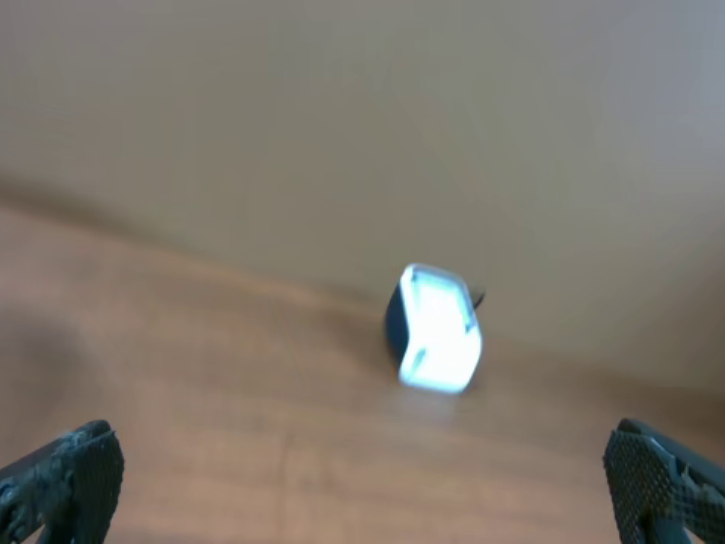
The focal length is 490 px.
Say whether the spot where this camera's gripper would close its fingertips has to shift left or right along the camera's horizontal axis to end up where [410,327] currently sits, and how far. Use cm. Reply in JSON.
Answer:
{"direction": "right", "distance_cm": 5.1}

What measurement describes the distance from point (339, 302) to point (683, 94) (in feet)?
1.694

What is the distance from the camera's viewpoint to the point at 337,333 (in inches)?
22.92

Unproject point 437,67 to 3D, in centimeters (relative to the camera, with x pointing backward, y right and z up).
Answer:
(-55.9, 8.6, 23.4)

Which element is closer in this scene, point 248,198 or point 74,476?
point 74,476

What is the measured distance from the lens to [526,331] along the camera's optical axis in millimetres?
750

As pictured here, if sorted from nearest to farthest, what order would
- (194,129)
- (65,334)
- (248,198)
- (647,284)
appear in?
1. (65,334)
2. (194,129)
3. (248,198)
4. (647,284)

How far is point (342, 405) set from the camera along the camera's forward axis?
457mm

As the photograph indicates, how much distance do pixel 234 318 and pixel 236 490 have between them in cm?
22.5

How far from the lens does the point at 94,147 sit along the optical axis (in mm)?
546

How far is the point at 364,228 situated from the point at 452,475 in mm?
323

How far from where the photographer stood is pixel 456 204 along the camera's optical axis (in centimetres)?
63.9

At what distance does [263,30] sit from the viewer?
0.519m

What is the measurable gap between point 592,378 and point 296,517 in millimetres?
582

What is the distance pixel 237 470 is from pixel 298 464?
1.87 inches

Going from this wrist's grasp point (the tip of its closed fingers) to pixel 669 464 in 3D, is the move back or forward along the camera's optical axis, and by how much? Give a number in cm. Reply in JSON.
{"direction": "back", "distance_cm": 2.0}

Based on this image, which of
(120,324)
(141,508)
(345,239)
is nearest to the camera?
(141,508)

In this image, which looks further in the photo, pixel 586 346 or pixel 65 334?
pixel 586 346

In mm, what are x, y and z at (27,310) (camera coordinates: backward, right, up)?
(-413, -283, -33)

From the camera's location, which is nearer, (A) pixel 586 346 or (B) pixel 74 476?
(B) pixel 74 476

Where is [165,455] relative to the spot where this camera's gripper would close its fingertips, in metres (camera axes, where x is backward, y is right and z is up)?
(-0.238, -0.134, -0.091)

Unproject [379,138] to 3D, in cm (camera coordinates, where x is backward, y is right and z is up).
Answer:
(-58.7, 2.1, 16.0)

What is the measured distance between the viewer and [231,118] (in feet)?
1.817

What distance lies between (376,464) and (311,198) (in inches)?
13.06

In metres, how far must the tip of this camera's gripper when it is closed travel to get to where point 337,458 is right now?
0.320

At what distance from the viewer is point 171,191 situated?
1.900 feet

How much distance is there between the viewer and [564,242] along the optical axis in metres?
0.689
